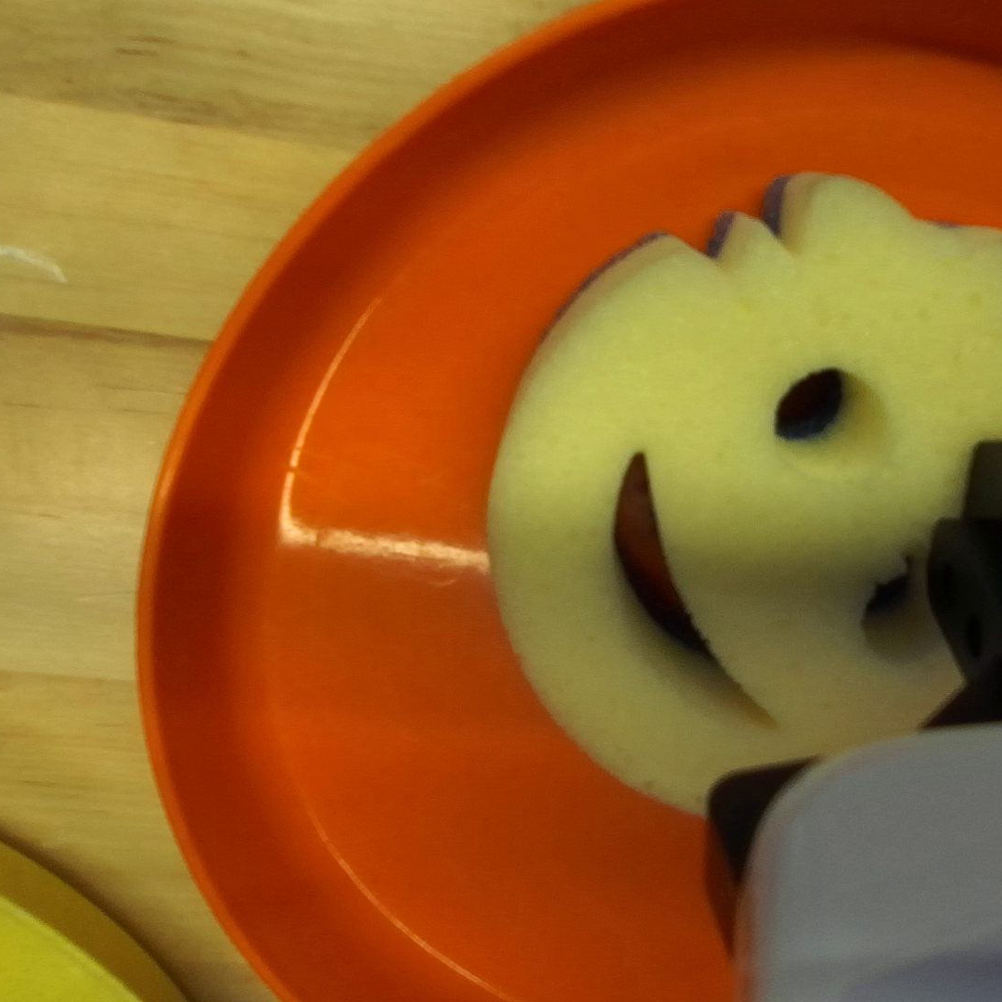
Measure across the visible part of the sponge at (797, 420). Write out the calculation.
Physical size ≈ 10.3 cm
Opposite edges: (616, 775), (905, 210)
Size in the image = √((905 − 616)² + (775 − 210)²) = 635 px
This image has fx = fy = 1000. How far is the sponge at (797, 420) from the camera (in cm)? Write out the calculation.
Depth = focal length × physical size / size in the image = 1000 × 10.3 / 635 = 16.2 cm
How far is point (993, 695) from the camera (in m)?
0.111
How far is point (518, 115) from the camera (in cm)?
15.8
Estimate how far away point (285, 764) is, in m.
0.192
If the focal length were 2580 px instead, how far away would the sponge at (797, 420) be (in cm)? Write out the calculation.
Depth = focal length × physical size / size in the image = 2580 × 10.3 / 635 = 41.8 cm
